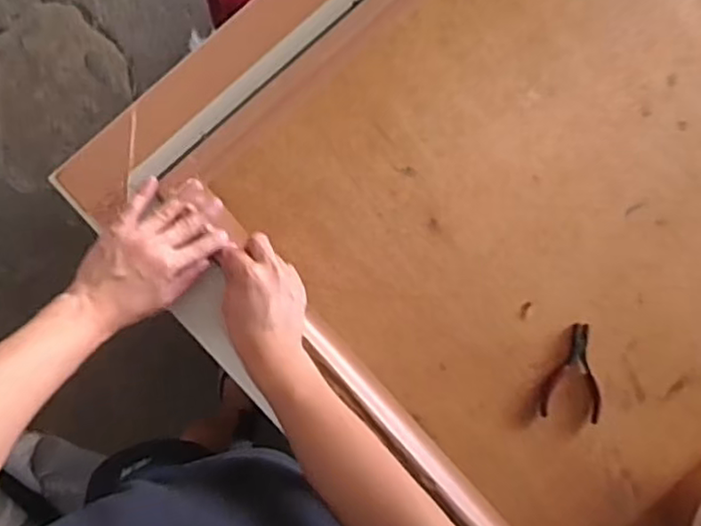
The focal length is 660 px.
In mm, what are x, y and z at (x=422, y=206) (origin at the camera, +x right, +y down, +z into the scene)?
(76, -60, 727)

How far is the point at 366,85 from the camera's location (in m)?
0.703

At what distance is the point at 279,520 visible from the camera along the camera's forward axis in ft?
1.549

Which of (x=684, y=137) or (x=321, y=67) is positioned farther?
(x=684, y=137)

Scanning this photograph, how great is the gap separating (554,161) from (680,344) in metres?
0.265

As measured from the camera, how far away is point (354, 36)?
27.34 inches

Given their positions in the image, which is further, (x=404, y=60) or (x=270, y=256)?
(x=404, y=60)

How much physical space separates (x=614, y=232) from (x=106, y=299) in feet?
1.800

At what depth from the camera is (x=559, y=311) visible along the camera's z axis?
30.01 inches

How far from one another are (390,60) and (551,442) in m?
0.468

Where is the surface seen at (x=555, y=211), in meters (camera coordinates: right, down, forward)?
(0.225, -0.057, 0.751)

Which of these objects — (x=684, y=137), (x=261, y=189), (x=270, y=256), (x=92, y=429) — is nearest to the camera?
(x=270, y=256)

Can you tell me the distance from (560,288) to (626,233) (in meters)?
0.097

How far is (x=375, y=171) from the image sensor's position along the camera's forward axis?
712 mm

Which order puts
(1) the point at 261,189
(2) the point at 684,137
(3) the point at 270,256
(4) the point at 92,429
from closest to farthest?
(3) the point at 270,256
(1) the point at 261,189
(2) the point at 684,137
(4) the point at 92,429

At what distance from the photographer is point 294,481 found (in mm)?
543

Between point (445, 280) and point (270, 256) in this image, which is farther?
point (445, 280)

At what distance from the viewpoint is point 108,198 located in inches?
26.19

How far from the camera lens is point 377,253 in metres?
0.725

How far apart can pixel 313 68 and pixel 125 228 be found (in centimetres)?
25.4

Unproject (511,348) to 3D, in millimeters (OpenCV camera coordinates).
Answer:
(180, 97, 761)

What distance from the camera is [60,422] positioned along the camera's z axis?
53.94 inches

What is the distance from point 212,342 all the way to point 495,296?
0.317 meters
